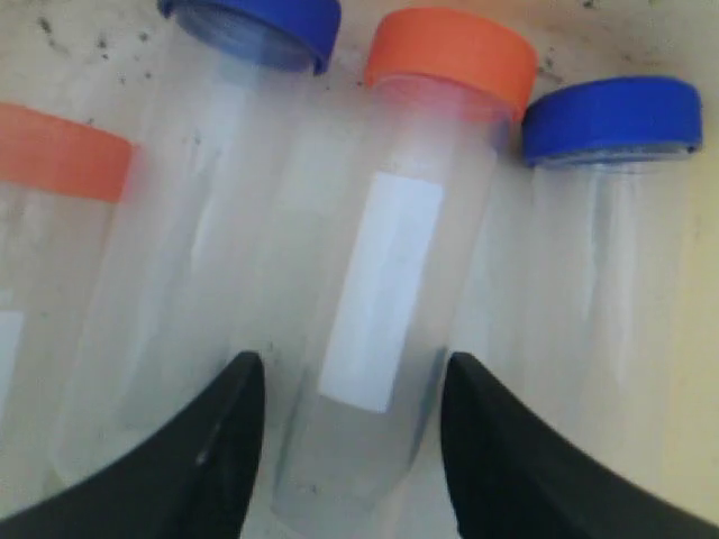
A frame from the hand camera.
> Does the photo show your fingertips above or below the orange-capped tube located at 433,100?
Below.
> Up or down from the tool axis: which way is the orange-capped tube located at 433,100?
Up.
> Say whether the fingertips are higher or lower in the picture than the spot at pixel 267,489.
Higher.
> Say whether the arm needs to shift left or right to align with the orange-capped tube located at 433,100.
Right.
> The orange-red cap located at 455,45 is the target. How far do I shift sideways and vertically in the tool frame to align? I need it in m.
Right by 0.018 metres / up by 0.071 metres.
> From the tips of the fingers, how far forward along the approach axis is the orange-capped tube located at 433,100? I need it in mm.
15 millimetres.
